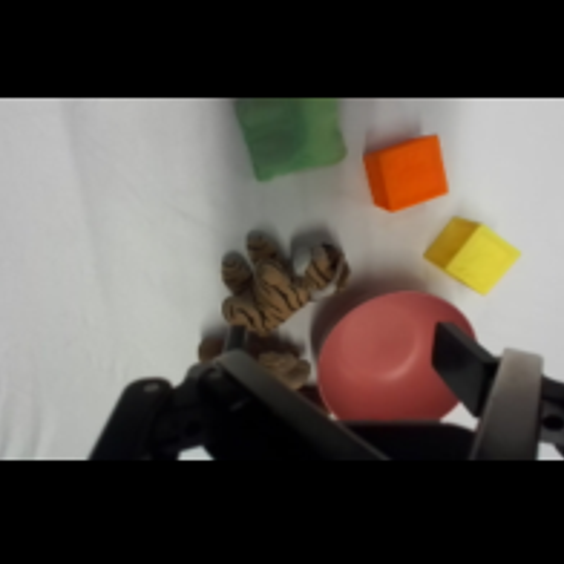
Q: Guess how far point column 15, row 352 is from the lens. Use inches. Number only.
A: 16.1
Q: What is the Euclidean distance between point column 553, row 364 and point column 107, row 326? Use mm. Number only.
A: 566
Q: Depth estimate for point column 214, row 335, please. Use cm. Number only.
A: 42.1
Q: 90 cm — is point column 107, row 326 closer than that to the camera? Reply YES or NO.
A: YES
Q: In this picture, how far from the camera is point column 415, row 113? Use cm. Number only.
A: 36.2
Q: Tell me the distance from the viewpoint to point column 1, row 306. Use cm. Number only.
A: 39.2
